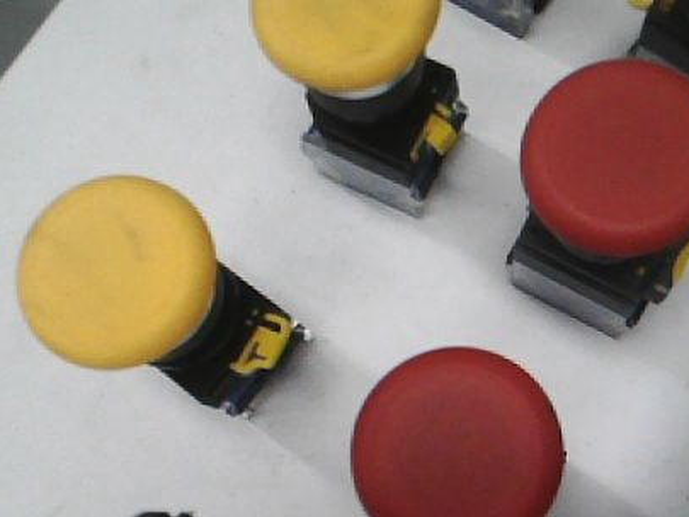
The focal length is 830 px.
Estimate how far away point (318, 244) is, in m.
0.23
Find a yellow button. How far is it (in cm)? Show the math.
Location: (118, 255)
Edges: (19, 272), (215, 272)
Span in the image = 215 - 19 = 196 px
Actual span ≈ 3.7 cm
Depth = focal length × actual span / span in the image = 830 × 3.7 / 196 = 15.7 cm
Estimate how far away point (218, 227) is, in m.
0.24
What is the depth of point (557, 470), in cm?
14.7
